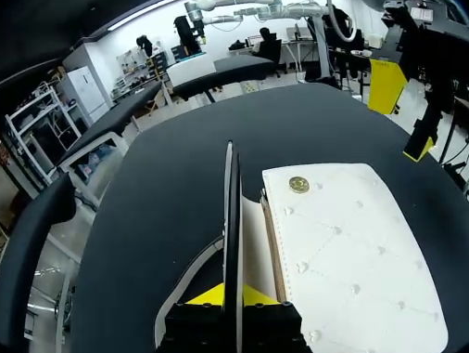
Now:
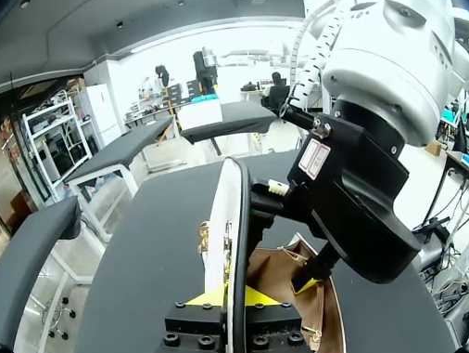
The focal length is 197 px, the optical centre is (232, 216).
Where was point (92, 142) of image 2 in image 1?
[81, 125]
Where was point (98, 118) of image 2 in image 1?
[84, 100]
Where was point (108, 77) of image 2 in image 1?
[89, 59]
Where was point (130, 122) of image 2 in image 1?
[117, 97]
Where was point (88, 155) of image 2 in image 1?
[78, 137]
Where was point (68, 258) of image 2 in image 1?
[72, 245]
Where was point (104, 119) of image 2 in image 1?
[90, 100]
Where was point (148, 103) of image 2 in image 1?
[134, 76]
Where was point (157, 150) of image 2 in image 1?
[149, 120]
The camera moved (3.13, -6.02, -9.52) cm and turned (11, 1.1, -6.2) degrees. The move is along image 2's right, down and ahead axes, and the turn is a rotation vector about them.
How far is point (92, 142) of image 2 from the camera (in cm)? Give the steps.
Same point in image 1: (81, 125)
Lens distortion: too large to triangulate
Estimated depth ~ 348.4 cm
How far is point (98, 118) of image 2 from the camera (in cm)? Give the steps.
Same point in image 1: (84, 100)
Lens distortion: too large to triangulate
Estimated depth ~ 349.3 cm
